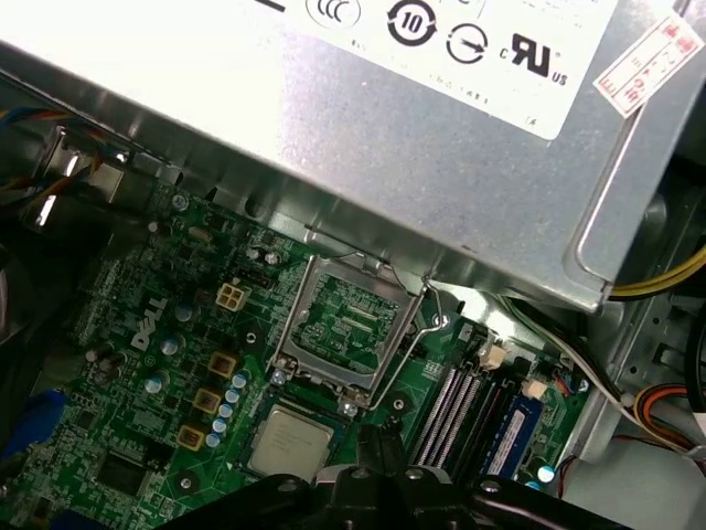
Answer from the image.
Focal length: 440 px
<question>which one is more distant the cpu at column 290, row 438 or the white label at column 485, row 77</question>
<answer>The cpu.</answer>
<question>Is the spot at pixel column 539, row 297 in excess of 4 inches from the lens?</question>
<answer>No.</answer>
<question>depth from camera for the spot at pixel column 253, row 305</question>
<answer>8.0 inches.</answer>
